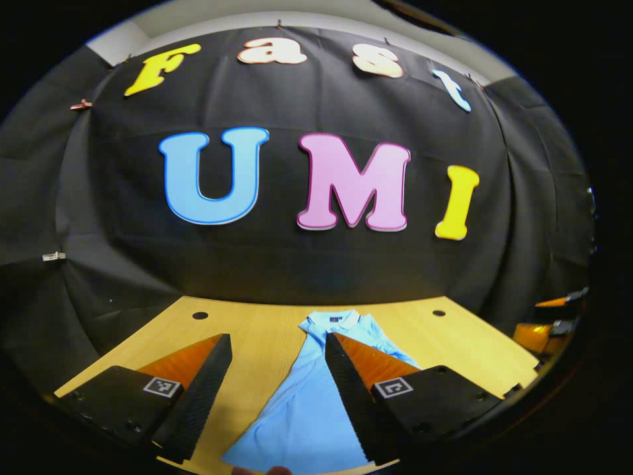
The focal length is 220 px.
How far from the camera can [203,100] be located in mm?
435

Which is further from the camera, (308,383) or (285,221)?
(285,221)

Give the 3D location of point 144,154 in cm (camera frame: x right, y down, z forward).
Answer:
(-50.6, -30.0, 43.3)

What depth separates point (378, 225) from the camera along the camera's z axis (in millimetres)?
643

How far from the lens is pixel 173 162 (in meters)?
0.47

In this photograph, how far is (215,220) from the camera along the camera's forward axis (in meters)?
0.56

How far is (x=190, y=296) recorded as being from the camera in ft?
2.27

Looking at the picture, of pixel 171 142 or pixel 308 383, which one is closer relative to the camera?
pixel 308 383

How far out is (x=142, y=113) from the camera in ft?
1.25

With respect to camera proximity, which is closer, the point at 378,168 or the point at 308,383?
the point at 308,383

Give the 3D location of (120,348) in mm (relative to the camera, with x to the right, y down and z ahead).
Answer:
(-484, 334, 288)

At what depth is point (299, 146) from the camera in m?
0.55

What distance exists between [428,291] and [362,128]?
0.74m

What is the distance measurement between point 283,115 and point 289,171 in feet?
0.64

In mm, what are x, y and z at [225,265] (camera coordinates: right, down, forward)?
(-291, 104, 630)

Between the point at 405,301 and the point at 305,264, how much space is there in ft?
1.51

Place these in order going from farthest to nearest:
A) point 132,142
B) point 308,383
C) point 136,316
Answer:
point 136,316, point 132,142, point 308,383

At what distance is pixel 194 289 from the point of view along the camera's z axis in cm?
67.0

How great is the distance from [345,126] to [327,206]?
0.29 meters

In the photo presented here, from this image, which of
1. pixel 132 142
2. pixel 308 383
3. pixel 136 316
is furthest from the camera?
pixel 136 316

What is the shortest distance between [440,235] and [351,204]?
355 mm

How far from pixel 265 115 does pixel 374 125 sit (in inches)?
13.11

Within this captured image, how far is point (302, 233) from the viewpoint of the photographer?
24.75 inches
